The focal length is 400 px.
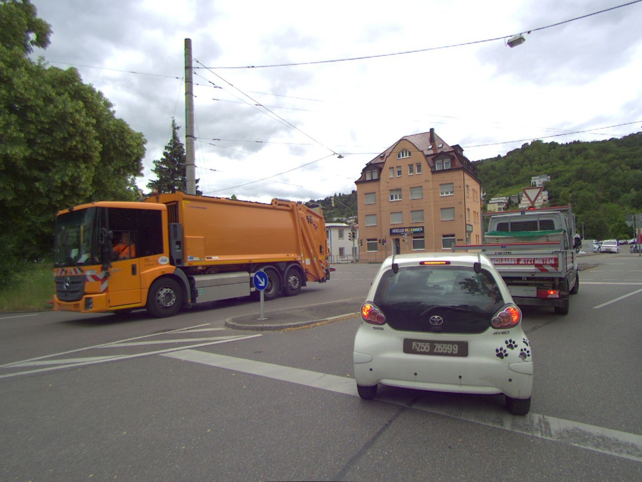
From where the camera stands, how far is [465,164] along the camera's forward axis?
58.7m

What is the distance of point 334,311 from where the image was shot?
350 inches

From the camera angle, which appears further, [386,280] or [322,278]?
[322,278]

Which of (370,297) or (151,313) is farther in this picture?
(151,313)

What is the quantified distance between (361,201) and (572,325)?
5312 centimetres

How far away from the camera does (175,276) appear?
10.4 m

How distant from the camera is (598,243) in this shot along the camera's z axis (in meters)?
58.5

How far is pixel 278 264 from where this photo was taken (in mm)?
13730

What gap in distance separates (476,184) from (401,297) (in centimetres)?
6482

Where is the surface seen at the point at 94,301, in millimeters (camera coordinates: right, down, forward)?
(-5324, 1356, 9156)

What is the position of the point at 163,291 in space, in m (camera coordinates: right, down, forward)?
(-4.05, 1.24, 10.04)

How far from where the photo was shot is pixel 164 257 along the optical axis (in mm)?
10160

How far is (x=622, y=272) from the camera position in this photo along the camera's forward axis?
1609 cm

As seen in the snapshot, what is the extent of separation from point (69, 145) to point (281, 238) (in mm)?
8510

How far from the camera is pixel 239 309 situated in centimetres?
1038

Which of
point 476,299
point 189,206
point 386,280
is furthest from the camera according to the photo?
point 189,206

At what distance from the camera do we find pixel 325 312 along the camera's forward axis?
29.2ft

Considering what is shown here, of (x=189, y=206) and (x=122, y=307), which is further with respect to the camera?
(x=189, y=206)

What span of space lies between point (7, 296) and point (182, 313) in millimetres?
8360

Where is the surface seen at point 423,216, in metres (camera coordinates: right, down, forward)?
(14.16, -3.27, 54.92)

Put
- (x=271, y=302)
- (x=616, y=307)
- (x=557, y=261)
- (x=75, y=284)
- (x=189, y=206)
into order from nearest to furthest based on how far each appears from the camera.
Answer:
(x=557, y=261) < (x=616, y=307) < (x=75, y=284) < (x=189, y=206) < (x=271, y=302)

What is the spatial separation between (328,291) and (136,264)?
22.0 ft

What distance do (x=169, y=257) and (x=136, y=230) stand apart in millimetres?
1039
